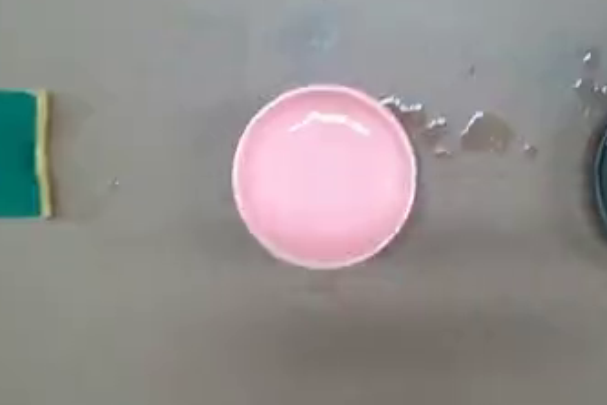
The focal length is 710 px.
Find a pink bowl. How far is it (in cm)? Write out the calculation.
Pixel: (323, 166)
Opposite edges: (232, 177), (416, 177)
Size in pixels = 416 − 232 = 184 px
Real size ≈ 13.8 cm
Depth = focal length × real size / size in pixels = 710 × 13.8 / 184 = 53.2 cm
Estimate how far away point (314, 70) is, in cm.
55.7
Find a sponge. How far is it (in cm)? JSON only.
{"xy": [2, 123], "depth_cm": 56.5}
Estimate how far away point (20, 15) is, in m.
0.561
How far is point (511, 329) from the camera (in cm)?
58.3
